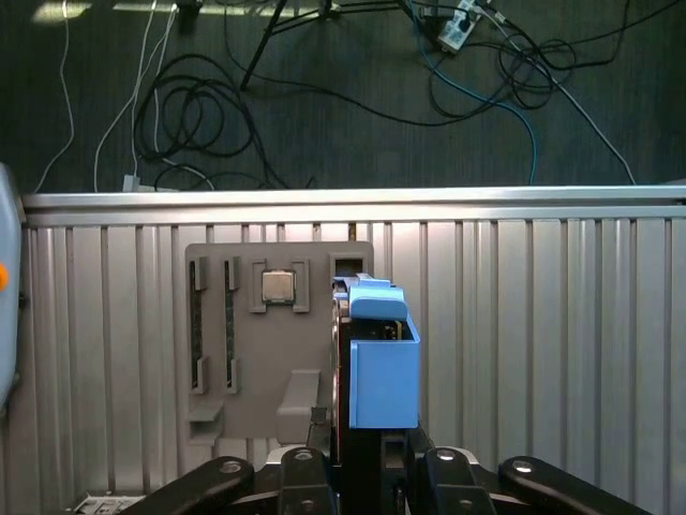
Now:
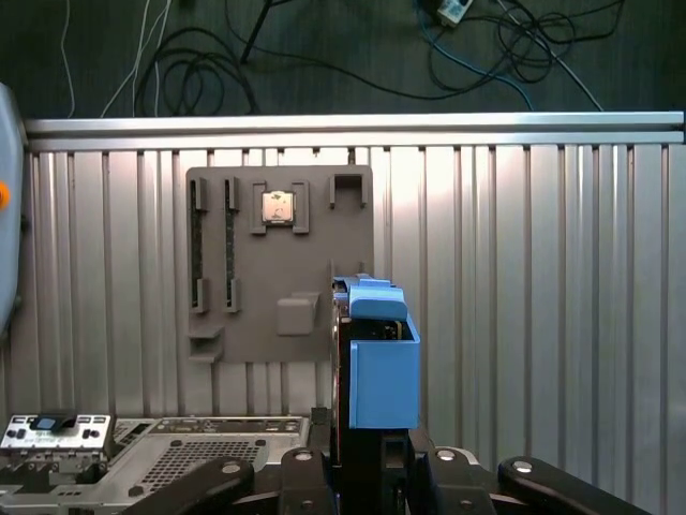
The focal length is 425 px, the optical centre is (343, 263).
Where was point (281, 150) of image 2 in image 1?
[281, 225]
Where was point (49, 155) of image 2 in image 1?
[48, 230]
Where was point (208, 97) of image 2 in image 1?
[208, 124]
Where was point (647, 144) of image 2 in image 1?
[650, 218]
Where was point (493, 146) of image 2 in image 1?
[495, 221]
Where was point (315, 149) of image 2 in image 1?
[316, 224]
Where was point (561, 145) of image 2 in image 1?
[563, 219]
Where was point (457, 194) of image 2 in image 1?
[458, 271]
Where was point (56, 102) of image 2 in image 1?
[55, 128]
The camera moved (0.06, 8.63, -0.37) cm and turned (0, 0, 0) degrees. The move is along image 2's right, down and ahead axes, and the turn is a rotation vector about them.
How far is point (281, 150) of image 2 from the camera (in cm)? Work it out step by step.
Same point in image 1: (281, 225)
Lens distortion: small
Corrected for the turn = (281, 225) rotated by (0, 0, 0) degrees = (281, 225)
Parallax in y = 225 − 150 = 75 px
Pixels from centre = 225 − 263 = -38 px
Depth = (focal length × move down − pixels from centre × move ahead) ÷ parallax = (425 × 8.63 − (-38) × (-0.37)) ÷ 75 = (3667.75 − 14.06) ÷ 75 = 3653.69 ÷ 75 = 48.7 cm
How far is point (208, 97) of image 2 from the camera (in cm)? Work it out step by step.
Same point in image 1: (208, 124)
Lens distortion: small
Corrected for the turn = (208, 124) rotated by (0, 0, 0) degrees = (208, 124)
Parallax in y = 124 − 97 = 27 px
Pixels from centre = 124 − 263 = -139 px
Depth = (focal length × move down − pixels from centre × move ahead) ÷ parallax = (425 × 8.63 − (-139) × (-0.37)) ÷ 27 = (3667.75 − 51.43) ÷ 27 = 3616.32 ÷ 27 = 133.9 cm
